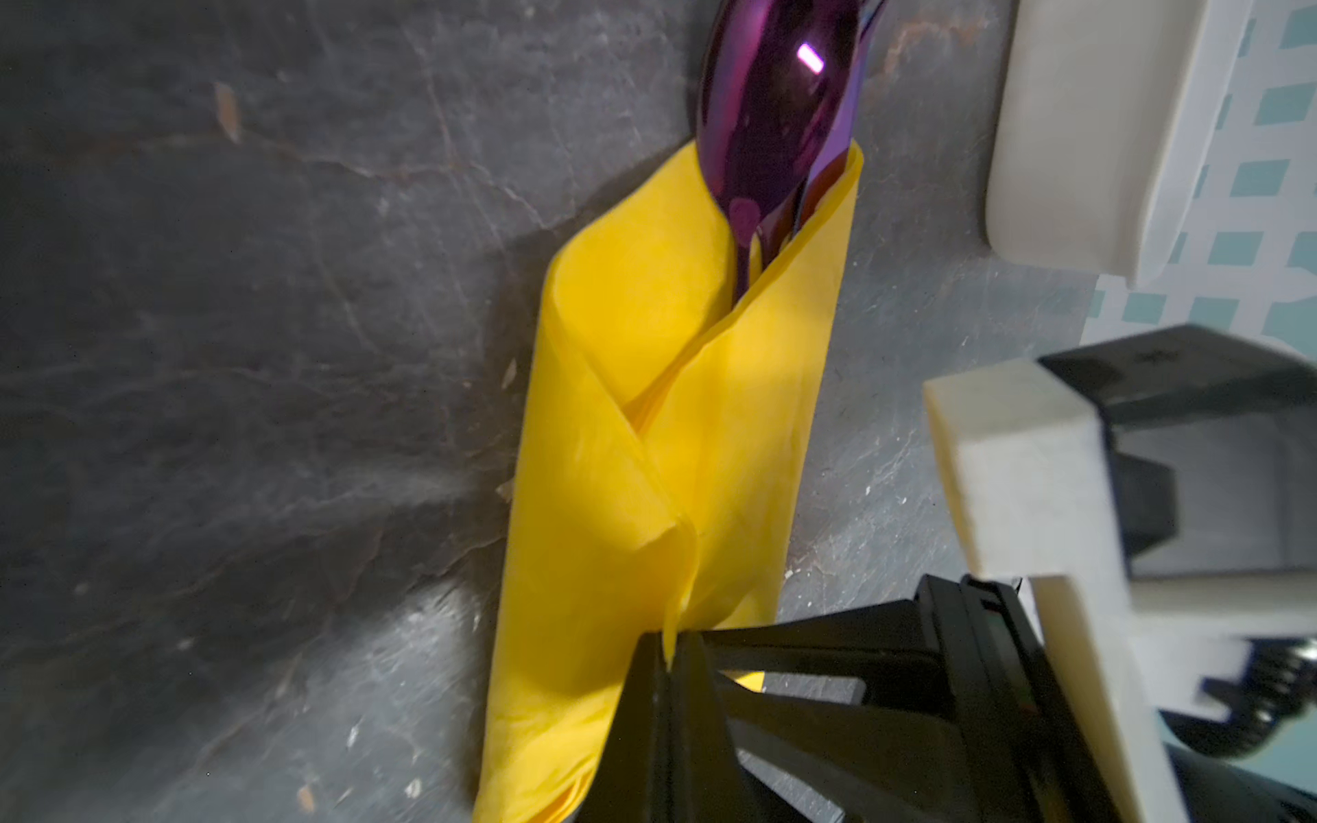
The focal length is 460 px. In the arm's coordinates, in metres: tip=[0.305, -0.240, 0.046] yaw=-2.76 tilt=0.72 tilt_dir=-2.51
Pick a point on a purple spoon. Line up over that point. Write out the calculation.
Purple spoon: at (777, 107)
Going straight down, the gripper lands at: (626, 626)
Error right in the picture ≈ 0.048 m
Error up in the picture ≈ 0.104 m
Picture right, in the arm's axes = (cos(yaw), sin(yaw)) = (cos(-2.76), sin(-2.76)) = (-0.928, -0.372)
Picture up, in the arm's axes = (-sin(yaw), cos(yaw)) = (0.372, -0.928)
Move = error right × picture right + error up × picture up = 0.048 × (-0.928, -0.372) + 0.104 × (0.372, -0.928) = (-0.006, -0.114) m
New position = tip + move = (0.305, -0.240) + (-0.006, -0.114) = (0.299, -0.354) m
Length of the move = √((-0.006)² + (-0.114)²) = 0.114 m
Already lined up (within 0.02 m)? 0.114 ≥ 0.02, so no
